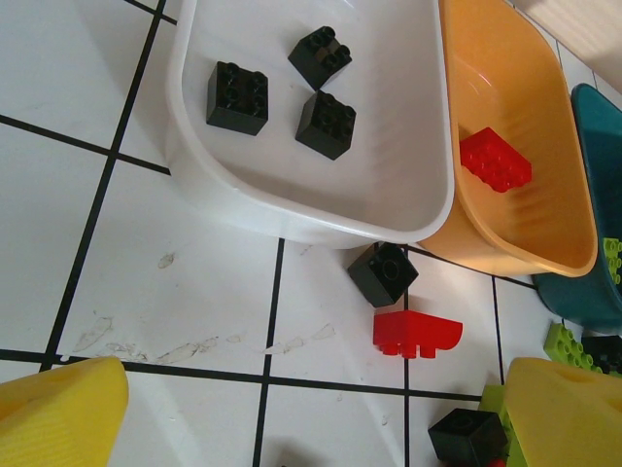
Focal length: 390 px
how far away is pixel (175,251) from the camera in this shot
The depth is 0.198 m.
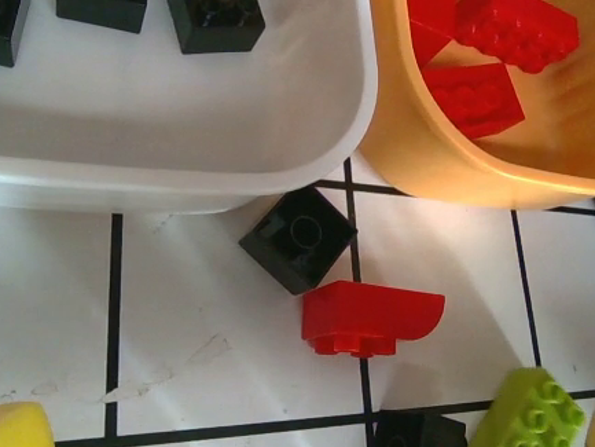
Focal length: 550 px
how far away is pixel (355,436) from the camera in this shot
The depth is 0.215 m.
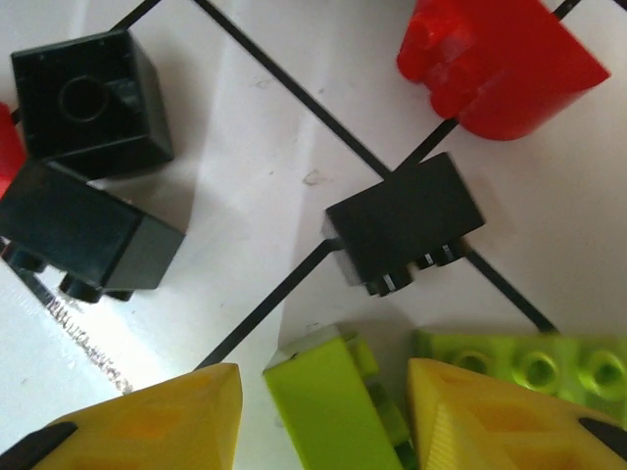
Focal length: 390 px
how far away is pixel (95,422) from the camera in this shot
The depth is 0.064 m.
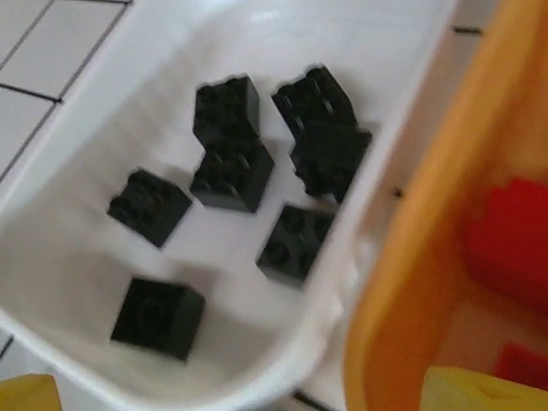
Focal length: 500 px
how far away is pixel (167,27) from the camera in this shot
The depth is 0.282 m.
